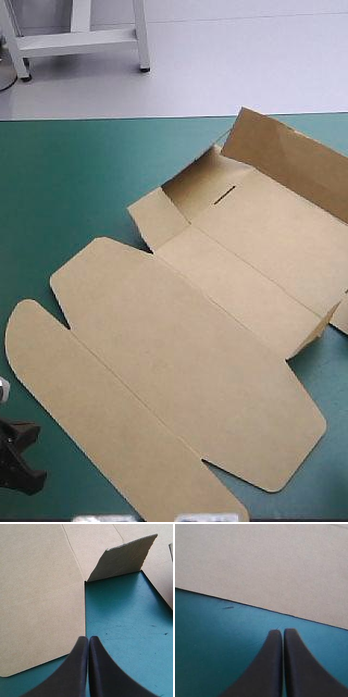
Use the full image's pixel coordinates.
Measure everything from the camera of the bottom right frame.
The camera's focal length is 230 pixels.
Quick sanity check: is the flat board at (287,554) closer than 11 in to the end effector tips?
yes
